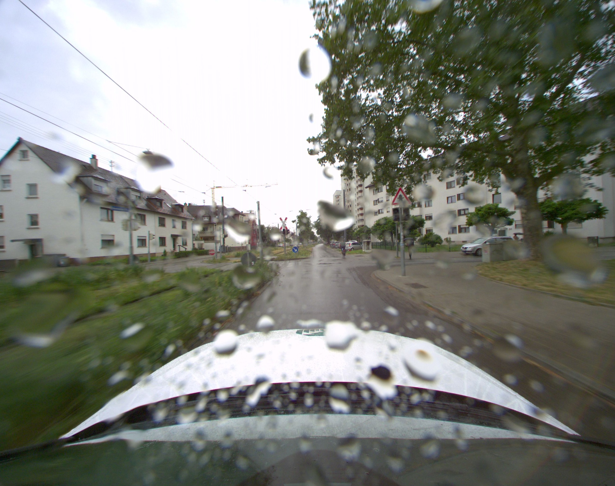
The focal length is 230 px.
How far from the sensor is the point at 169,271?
14.8 meters

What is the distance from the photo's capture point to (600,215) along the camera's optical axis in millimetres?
24106

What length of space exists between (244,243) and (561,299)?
6071 centimetres

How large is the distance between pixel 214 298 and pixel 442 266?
12.0 m

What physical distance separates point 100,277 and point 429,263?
1768 cm

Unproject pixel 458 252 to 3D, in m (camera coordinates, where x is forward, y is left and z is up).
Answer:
(22.51, -14.38, -1.08)

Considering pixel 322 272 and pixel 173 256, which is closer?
pixel 322 272

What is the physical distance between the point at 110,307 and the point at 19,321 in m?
1.51

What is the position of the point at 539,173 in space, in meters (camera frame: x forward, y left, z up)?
(10.57, -10.47, 3.09)

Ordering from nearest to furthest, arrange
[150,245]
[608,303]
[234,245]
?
1. [608,303]
2. [150,245]
3. [234,245]

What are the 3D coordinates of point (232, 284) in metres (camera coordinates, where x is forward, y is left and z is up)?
(5.77, 1.99, -1.07)

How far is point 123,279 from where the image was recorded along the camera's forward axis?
35.6 ft

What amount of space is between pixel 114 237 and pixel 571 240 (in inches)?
1906

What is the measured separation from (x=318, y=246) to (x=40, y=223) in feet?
83.9

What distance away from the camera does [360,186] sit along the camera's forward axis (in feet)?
32.2

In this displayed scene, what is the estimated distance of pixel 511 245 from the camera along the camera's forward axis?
12.0 metres

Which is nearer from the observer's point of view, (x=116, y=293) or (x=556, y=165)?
(x=116, y=293)

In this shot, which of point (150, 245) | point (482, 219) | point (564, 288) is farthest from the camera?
point (150, 245)

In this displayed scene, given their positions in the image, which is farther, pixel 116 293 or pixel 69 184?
pixel 69 184

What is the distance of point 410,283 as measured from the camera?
790cm

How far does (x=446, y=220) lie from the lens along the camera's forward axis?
4341 cm

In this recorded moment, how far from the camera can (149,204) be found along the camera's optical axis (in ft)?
102

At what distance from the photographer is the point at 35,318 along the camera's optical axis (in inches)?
182
